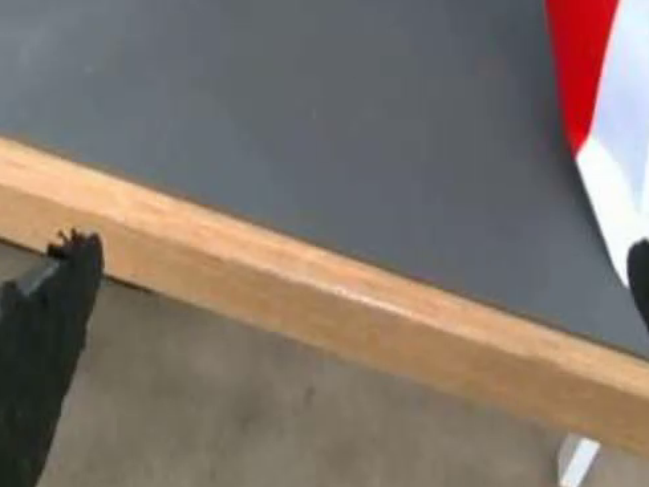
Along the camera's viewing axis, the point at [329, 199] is 0.260 metres out.
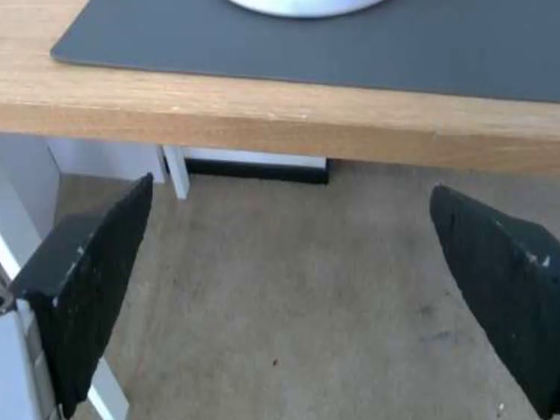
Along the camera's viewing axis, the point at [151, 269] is 1.052 metres out.
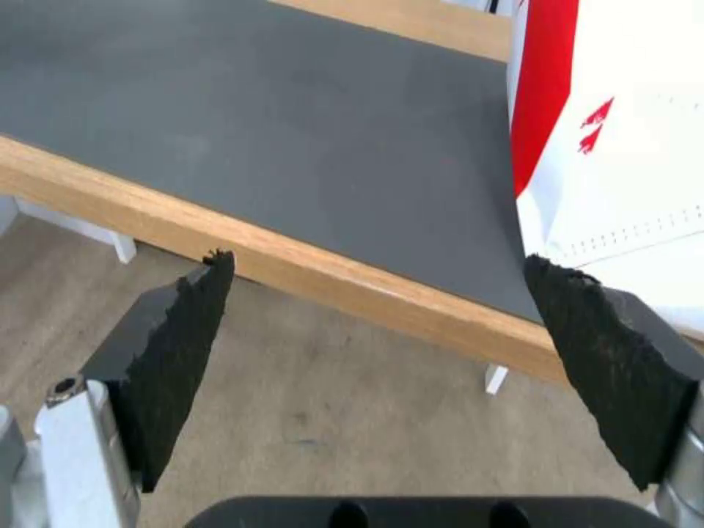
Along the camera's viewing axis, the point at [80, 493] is 0.056 metres out.
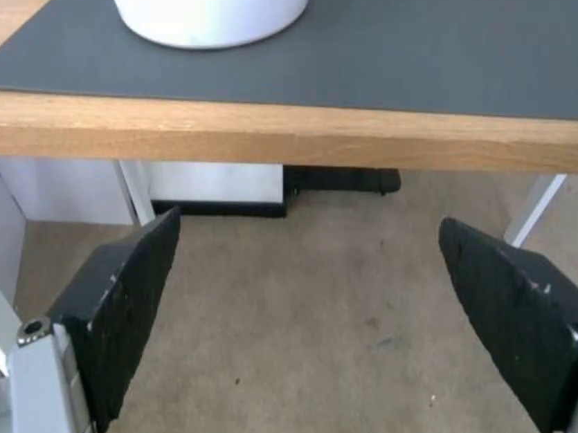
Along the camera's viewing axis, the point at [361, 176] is 1.358 metres out.
